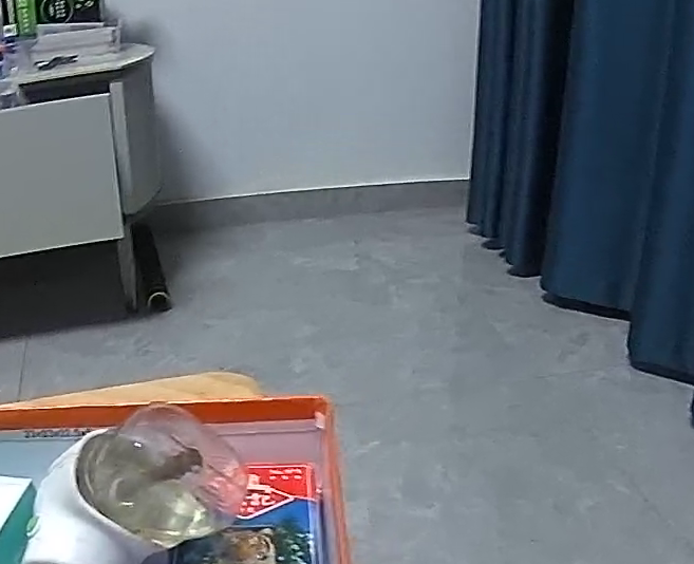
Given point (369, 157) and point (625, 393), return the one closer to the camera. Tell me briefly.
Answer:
Point (625, 393).
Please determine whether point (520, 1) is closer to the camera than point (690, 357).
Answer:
No.
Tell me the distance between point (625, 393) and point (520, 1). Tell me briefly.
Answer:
Looks like 0.77 m.
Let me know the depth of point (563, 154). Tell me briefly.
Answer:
1.35 m or so.
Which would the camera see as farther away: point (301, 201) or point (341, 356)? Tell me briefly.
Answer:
Point (301, 201) is farther.
